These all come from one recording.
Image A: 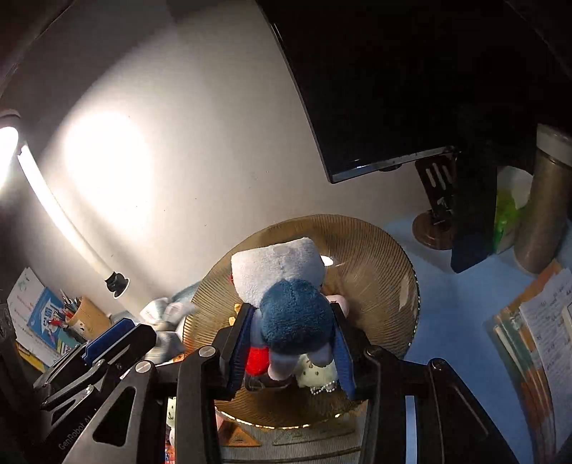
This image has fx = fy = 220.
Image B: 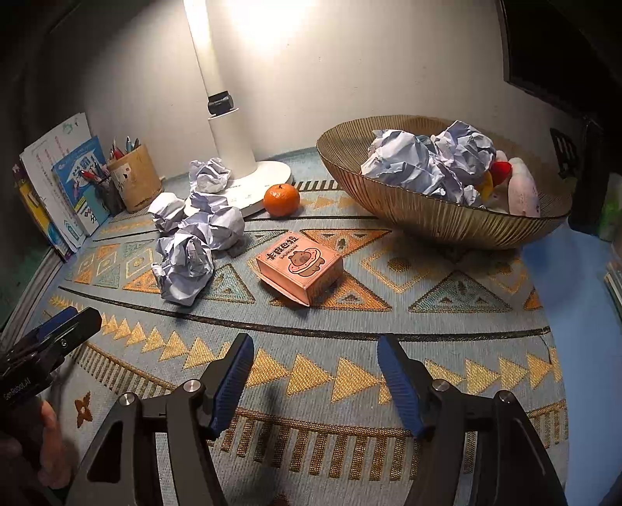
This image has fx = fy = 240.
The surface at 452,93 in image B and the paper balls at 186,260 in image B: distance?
About 39.4 centimetres apart.
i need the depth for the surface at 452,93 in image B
That's 22.4 centimetres.
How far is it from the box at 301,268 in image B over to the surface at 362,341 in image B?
The distance is about 6.4 centimetres.
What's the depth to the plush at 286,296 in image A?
It's 10.0 centimetres away.
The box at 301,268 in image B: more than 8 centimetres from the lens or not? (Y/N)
Y
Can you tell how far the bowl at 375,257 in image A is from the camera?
It's about 24.1 centimetres away.
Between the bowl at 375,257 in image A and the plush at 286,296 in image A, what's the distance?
It comes to 17.5 centimetres.
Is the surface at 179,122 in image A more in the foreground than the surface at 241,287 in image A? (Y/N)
N
